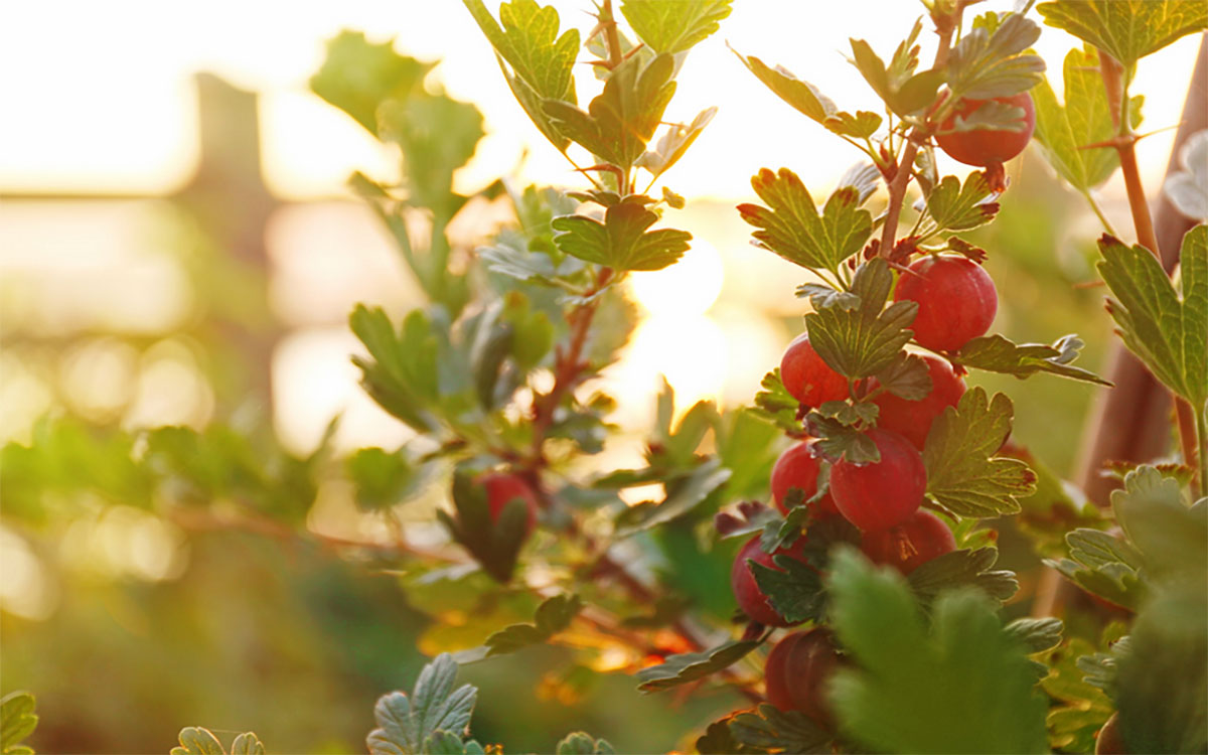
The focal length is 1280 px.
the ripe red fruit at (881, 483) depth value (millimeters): 235
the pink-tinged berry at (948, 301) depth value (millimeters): 242
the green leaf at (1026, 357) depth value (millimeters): 239
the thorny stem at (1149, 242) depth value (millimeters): 280
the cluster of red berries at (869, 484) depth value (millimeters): 235
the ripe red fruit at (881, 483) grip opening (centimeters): 2
